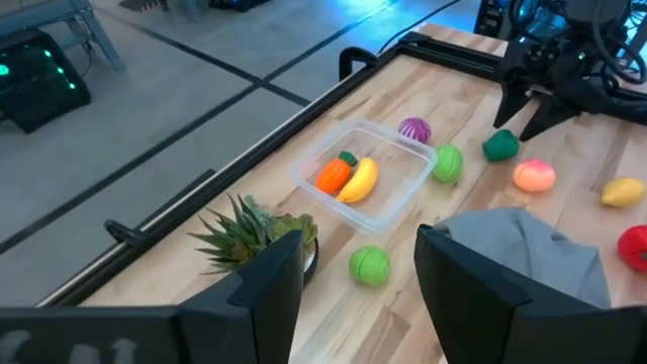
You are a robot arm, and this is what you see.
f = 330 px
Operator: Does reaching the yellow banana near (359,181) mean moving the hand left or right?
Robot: right
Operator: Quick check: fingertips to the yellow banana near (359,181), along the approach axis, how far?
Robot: 14.9 inches
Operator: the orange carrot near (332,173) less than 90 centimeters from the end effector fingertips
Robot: yes
